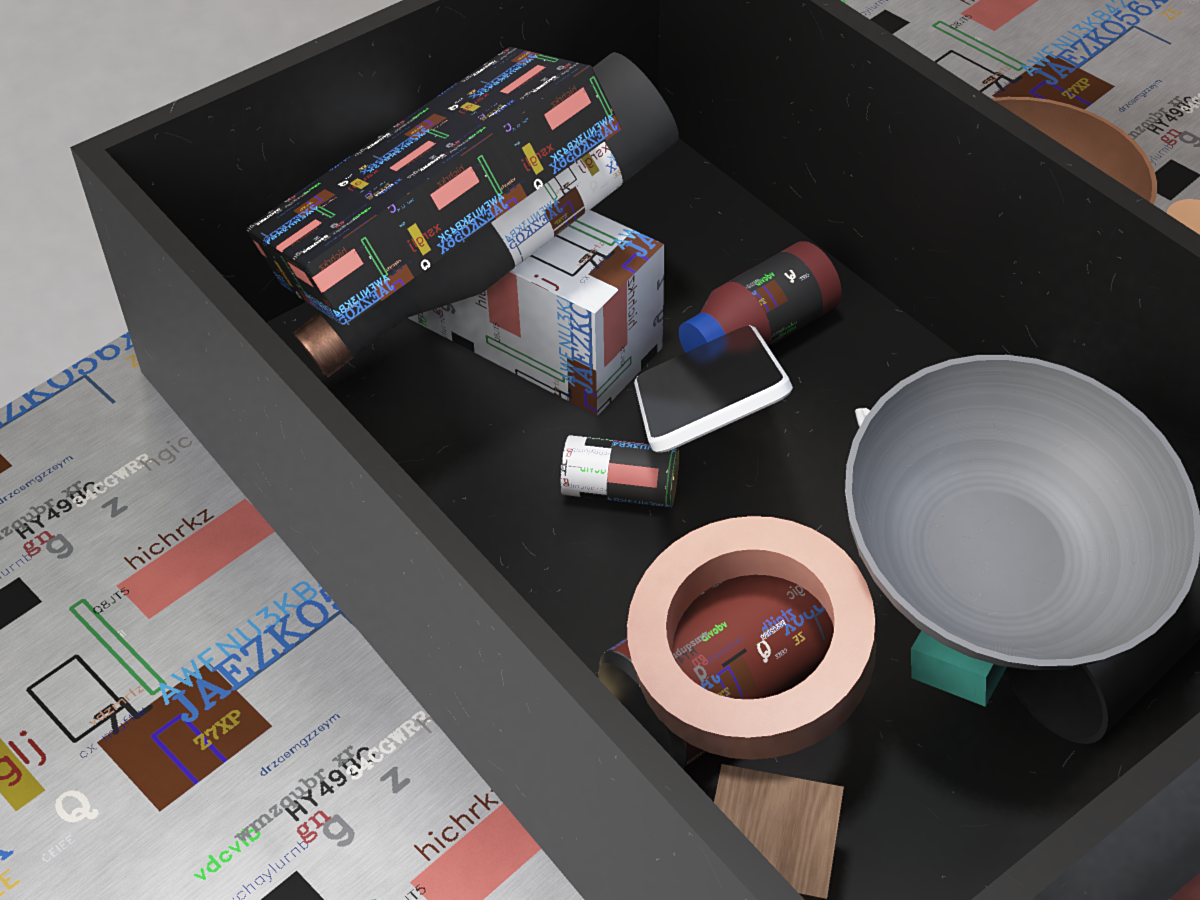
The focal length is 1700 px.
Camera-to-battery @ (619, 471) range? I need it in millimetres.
It's roughly 918 mm from the lens.
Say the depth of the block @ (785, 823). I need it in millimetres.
I'd estimate 749 mm.
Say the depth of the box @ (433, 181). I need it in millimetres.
I'd estimate 821 mm.
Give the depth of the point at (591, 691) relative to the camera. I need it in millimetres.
It's 663 mm away.
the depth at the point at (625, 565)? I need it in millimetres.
The camera is 912 mm from the point at (625, 565).
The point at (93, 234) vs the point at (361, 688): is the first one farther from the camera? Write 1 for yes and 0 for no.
1
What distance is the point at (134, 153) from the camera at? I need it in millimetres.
I'd estimate 900 mm.
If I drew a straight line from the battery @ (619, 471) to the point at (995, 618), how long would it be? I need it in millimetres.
The distance is about 228 mm.
